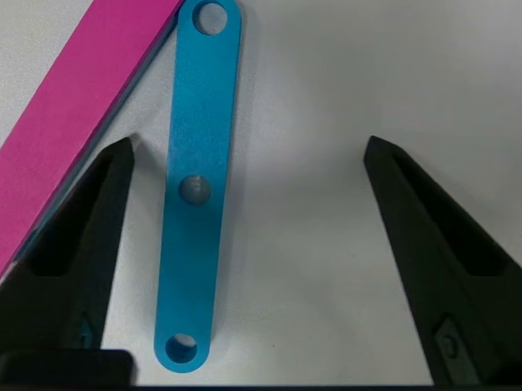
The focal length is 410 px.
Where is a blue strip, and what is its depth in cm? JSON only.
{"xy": [208, 53], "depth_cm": 11.2}
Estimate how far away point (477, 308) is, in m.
0.07
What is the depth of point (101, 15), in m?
0.11
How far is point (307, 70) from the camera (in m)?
0.12
